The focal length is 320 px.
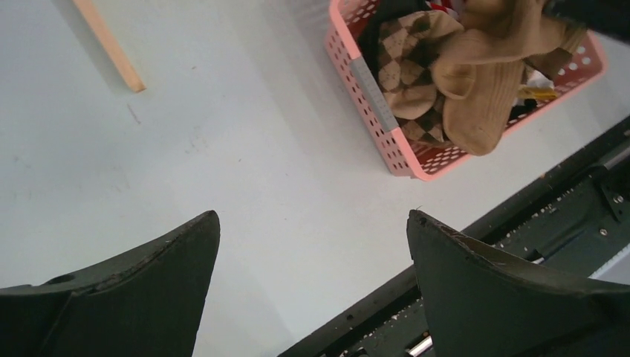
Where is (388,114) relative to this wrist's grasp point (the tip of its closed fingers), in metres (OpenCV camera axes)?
(0.073, -0.082, 0.168)

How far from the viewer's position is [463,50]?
30.4 cm

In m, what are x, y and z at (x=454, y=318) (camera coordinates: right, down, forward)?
(0.044, 0.044, 0.100)

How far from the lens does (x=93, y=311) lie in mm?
65

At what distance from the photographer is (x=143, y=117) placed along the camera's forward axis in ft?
1.144

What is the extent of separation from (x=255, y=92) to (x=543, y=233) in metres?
0.433

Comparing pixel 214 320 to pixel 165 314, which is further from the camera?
pixel 214 320

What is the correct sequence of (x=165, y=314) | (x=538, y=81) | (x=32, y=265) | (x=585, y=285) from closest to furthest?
1. (x=585, y=285)
2. (x=165, y=314)
3. (x=32, y=265)
4. (x=538, y=81)

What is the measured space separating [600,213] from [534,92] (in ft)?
0.800

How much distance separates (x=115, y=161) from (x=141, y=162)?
1.02 inches

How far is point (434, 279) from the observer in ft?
0.380

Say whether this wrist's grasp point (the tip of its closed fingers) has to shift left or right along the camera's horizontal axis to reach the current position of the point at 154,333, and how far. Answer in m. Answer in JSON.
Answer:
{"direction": "left", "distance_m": 0.044}

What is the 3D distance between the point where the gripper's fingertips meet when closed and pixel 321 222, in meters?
0.235

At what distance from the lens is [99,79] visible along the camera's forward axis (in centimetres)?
34.2

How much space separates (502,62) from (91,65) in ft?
1.369

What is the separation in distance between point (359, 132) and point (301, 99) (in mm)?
83

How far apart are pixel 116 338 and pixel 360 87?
0.303 meters

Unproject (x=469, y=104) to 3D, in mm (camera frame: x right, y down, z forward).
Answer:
(149, -74, 311)

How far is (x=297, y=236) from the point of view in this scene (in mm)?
375

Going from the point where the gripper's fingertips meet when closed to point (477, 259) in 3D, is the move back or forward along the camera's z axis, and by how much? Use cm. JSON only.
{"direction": "back", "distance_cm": 6.2}

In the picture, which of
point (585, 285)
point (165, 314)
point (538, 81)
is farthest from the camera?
point (538, 81)

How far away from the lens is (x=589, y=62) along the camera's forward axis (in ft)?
1.263

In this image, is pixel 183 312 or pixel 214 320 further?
pixel 214 320

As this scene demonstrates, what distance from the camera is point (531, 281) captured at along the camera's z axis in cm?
6.8

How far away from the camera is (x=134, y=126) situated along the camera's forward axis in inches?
13.63

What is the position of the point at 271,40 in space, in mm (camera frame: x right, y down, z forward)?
(-54, -168, 384)

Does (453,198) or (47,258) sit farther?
(453,198)
